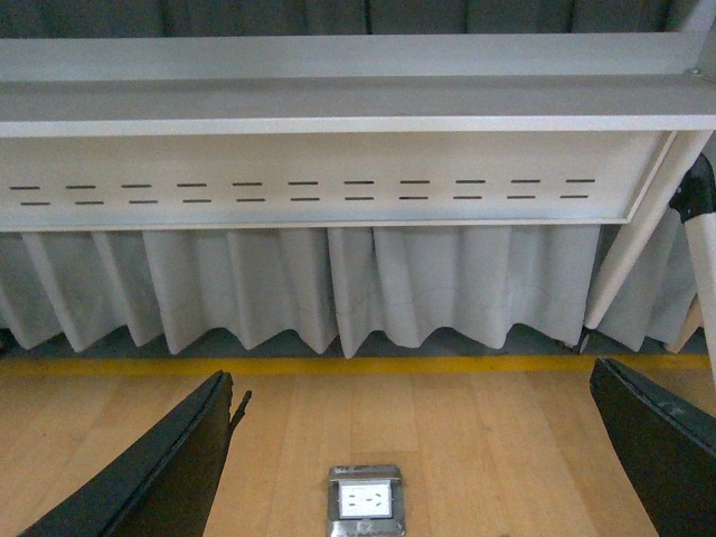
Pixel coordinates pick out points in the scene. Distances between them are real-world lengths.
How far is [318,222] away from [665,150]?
1.775 ft

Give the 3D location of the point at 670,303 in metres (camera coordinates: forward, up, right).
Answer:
(0.879, -0.059, 0.622)

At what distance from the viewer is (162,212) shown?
75.1 centimetres

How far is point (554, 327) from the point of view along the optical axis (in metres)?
0.883

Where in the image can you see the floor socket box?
(363,497)

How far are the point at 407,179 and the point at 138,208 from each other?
0.455 metres

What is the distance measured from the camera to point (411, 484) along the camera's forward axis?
718 mm

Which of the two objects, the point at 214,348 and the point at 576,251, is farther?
the point at 214,348

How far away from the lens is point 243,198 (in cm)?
74.1

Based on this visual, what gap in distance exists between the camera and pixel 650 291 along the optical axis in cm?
84.7

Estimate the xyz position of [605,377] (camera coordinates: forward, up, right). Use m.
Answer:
(0.095, -0.022, 0.053)

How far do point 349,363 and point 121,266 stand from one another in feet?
1.597

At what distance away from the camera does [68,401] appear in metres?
0.874

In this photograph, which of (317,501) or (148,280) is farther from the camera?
(148,280)

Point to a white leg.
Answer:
(706, 269)

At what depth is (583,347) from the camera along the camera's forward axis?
0.920 meters

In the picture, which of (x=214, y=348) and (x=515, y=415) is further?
(x=214, y=348)

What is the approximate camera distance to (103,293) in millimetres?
915

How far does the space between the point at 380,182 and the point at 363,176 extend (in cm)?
3.3
